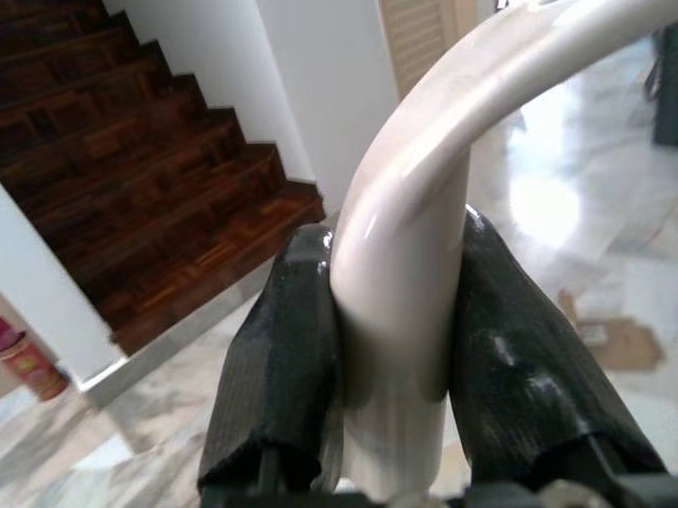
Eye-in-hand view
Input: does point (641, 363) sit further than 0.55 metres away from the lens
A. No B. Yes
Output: B. Yes
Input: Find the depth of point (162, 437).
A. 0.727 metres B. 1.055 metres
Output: B. 1.055 metres
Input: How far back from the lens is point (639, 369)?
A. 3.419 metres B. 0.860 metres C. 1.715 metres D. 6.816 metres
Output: B. 0.860 metres
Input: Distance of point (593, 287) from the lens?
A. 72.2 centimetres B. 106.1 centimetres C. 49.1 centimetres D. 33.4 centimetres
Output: B. 106.1 centimetres
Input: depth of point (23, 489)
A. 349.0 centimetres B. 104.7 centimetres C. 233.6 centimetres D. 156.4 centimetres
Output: B. 104.7 centimetres
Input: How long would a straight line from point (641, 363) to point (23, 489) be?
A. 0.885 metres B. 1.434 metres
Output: B. 1.434 metres
